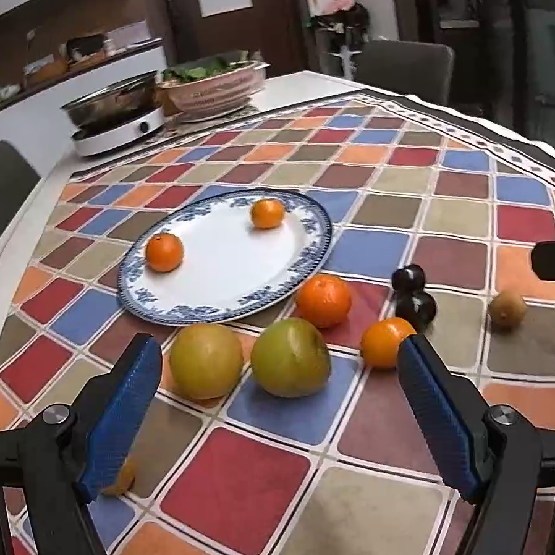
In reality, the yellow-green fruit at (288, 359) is 5 cm wide.
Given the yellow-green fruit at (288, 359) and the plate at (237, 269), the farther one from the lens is the plate.
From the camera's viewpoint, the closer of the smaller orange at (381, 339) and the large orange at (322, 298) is the smaller orange.
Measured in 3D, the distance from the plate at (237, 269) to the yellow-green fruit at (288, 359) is 15 cm.
